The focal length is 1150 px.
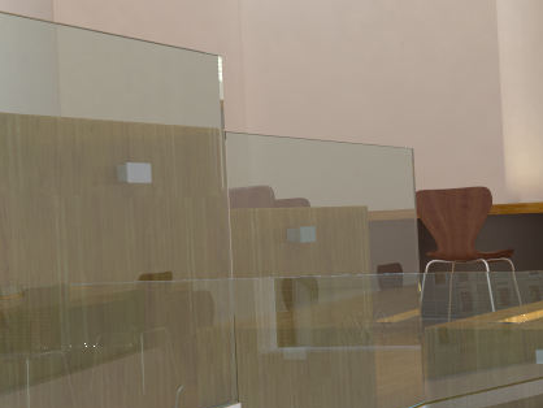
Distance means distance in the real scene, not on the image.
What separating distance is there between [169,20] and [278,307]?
6029 mm

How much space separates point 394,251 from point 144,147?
4.07 ft

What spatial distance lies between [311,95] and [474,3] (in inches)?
58.1

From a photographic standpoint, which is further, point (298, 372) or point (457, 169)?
point (457, 169)

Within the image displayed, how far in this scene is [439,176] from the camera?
8308 mm

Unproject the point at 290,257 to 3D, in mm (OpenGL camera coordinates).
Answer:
(45, -130, -2778)

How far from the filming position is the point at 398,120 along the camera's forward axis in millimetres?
8489

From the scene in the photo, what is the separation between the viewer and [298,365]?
278cm

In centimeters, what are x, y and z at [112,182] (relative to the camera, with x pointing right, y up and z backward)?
(-30, 4, -217)

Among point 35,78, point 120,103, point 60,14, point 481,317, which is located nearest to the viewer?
point 35,78

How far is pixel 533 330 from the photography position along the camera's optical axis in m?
3.24

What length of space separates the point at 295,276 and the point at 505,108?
371 centimetres

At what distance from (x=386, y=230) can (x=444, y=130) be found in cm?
511

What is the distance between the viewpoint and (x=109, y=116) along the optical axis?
2177 millimetres

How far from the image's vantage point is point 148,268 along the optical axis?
2263 mm

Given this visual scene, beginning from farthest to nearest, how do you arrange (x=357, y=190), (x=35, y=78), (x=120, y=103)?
(x=357, y=190) > (x=120, y=103) > (x=35, y=78)

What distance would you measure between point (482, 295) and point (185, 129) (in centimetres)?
129

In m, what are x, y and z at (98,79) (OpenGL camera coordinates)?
(-0.32, 0.23, -2.15)

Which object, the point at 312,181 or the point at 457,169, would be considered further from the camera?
the point at 457,169

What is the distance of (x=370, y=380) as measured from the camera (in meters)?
3.14

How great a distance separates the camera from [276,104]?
9.08m

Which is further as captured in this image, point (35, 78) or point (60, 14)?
point (60, 14)

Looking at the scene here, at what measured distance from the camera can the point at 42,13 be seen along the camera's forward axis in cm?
470
